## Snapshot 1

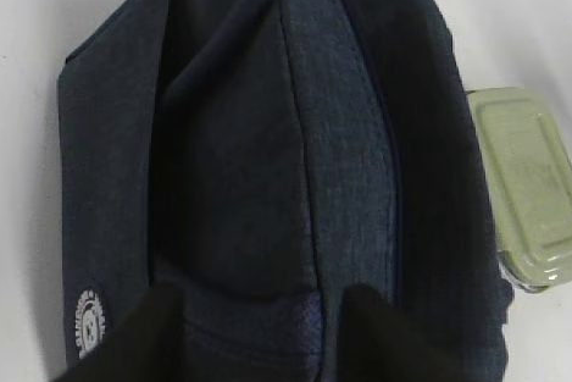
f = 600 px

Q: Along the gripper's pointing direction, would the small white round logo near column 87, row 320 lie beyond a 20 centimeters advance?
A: no
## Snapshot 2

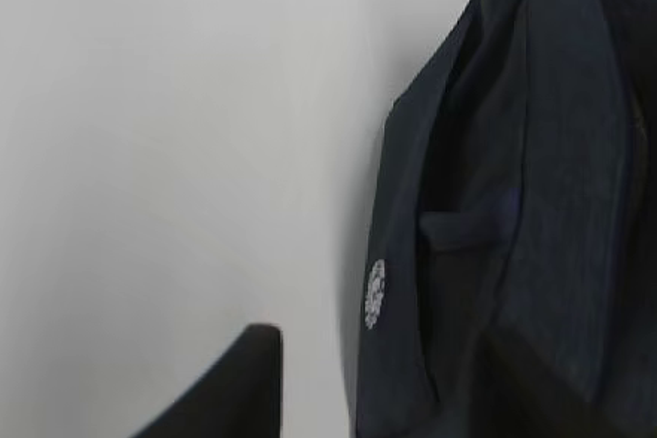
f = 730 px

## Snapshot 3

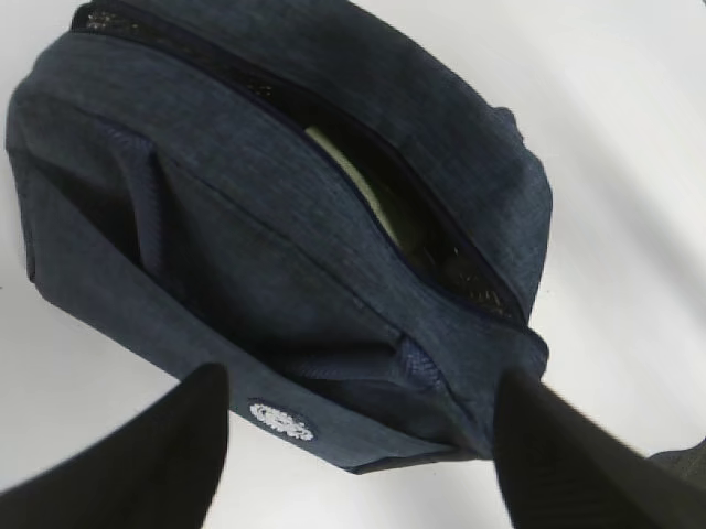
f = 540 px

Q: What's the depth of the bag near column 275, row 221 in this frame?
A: 17.1 centimeters
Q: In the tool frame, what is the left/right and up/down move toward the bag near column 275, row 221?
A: left by 2.8 centimeters / up by 2.2 centimeters
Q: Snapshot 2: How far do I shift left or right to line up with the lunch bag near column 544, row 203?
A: right by 5.7 centimeters
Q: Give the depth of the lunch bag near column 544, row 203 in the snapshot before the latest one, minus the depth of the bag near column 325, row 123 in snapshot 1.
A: 7.2 centimeters
